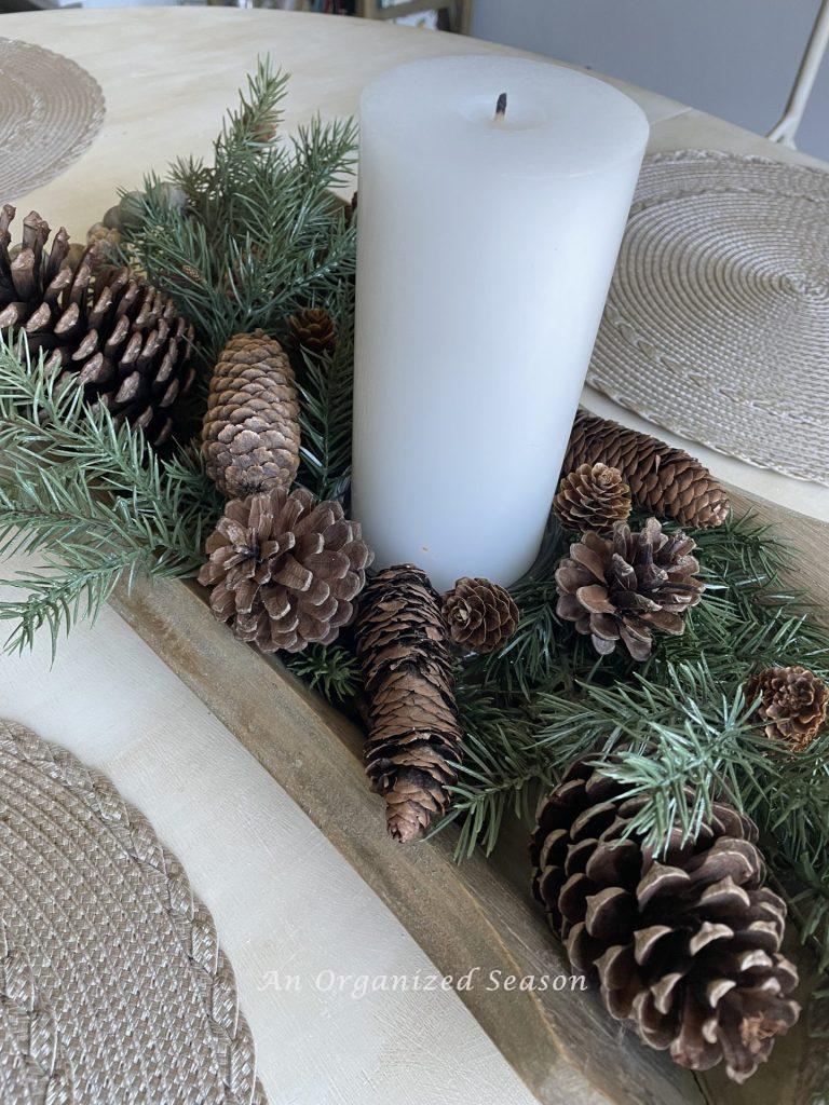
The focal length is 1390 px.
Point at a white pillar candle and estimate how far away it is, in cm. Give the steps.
Location: (480, 300)
Opposite edges: (436, 587), (512, 60)
Size in the image = √((512 - 436)² + (587 - 60)²) = 532 px
Actual size ≈ 13.4 cm
Distance = focal length · actual size / size in the image = 1390 · 13.4 / 532 = 35.0 cm
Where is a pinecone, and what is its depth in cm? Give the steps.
Location: (668, 924)
Opposite edges: (553, 791), (772, 1046)
Size in the image = √((772 - 553)² + (1046 - 791)²) = 336 px
Actual size ≈ 7.7 cm
Distance = focal length · actual size / size in the image = 1390 · 7.7 / 336 = 31.9 cm
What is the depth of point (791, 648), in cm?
40.0
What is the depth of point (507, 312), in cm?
34.3
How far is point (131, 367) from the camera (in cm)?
43.8
